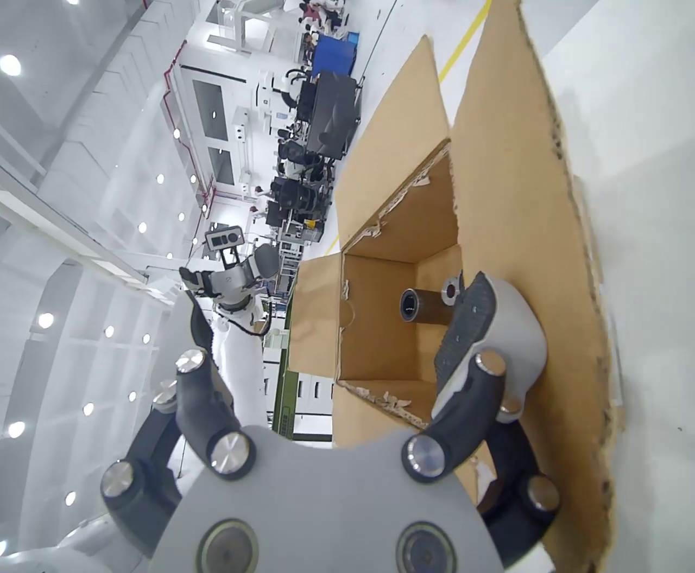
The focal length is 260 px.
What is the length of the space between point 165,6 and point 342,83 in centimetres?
393.4

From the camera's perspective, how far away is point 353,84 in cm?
334.1

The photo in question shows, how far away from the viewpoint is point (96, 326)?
4564 millimetres

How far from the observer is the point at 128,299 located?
5353mm

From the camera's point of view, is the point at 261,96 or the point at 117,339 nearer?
the point at 261,96

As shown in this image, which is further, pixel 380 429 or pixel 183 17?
pixel 183 17

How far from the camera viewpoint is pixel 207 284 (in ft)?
1.337

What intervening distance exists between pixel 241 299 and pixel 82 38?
560.0 cm

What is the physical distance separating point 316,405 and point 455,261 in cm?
189.3

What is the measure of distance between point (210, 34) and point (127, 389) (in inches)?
311.92

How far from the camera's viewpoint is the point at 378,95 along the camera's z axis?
9.364ft

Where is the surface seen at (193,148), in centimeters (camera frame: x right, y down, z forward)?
(-383.4, -339.6, 673.1)

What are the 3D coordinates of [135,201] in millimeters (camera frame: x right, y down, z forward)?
(-4115, -1517, 5118)

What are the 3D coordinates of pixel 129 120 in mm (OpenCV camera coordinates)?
(-3688, -2760, 4345)

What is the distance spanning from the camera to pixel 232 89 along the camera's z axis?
19.029 ft

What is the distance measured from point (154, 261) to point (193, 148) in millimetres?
3430

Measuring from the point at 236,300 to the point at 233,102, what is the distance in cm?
732.9

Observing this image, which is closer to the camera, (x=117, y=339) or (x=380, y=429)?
(x=380, y=429)

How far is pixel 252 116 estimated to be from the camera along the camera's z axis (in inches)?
235.60

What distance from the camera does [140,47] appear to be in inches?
157.88

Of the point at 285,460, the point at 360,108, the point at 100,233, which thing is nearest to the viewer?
the point at 285,460

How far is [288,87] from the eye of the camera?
3355 millimetres

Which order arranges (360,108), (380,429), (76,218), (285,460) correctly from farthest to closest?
(76,218)
(360,108)
(380,429)
(285,460)
